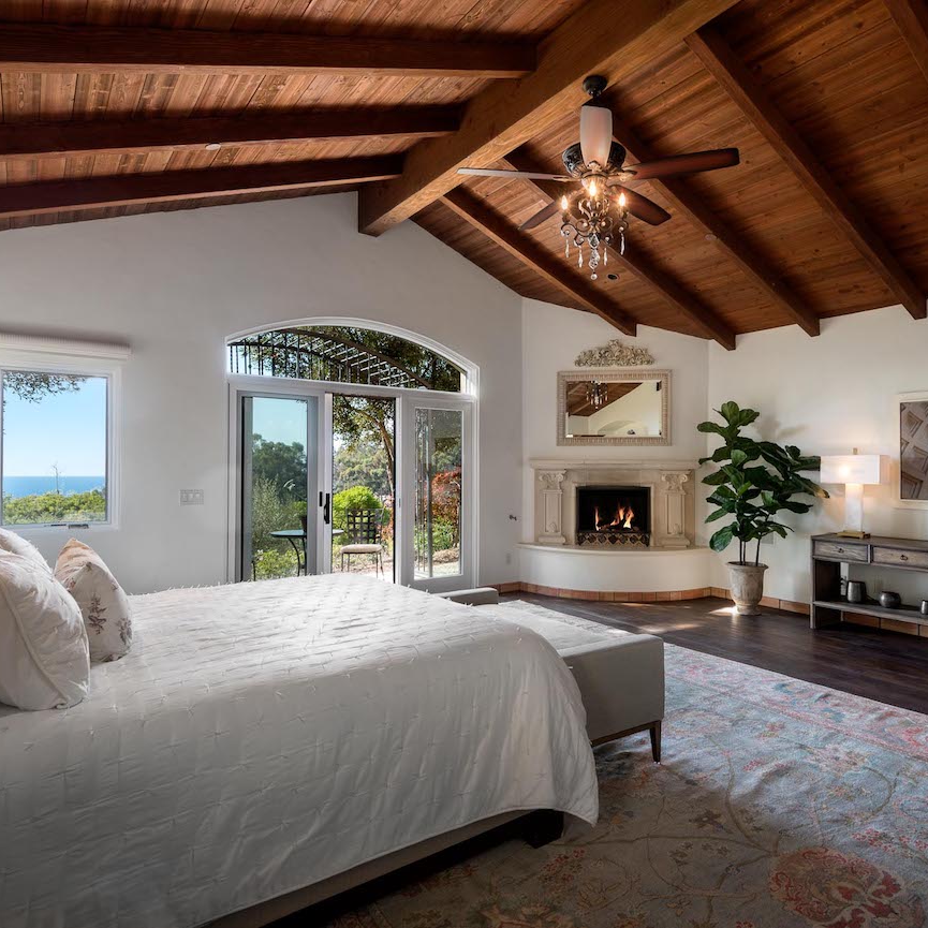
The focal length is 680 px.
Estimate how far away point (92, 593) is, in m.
2.146
